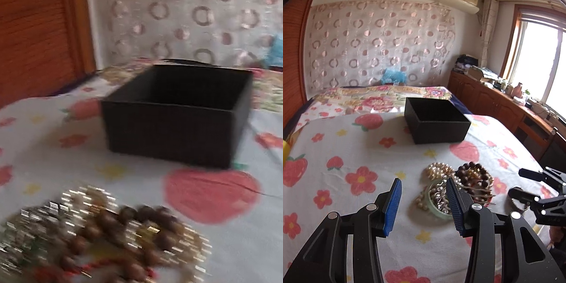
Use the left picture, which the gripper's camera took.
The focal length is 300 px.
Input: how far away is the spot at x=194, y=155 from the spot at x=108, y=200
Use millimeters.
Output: approx 85 mm
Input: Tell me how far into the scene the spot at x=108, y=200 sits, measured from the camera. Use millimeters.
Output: About 235 mm from the camera.
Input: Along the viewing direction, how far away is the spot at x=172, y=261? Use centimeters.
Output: Its depth is about 17.3 cm.
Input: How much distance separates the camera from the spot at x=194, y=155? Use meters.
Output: 0.263 m.
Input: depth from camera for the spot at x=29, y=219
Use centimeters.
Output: Looks like 22.5 cm.
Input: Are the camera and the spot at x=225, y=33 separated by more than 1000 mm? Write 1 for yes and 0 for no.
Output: 1
